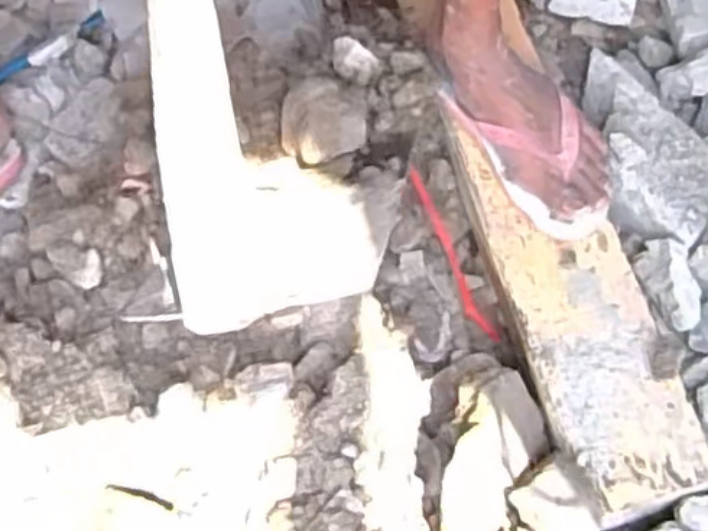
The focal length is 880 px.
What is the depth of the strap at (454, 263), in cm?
86.3
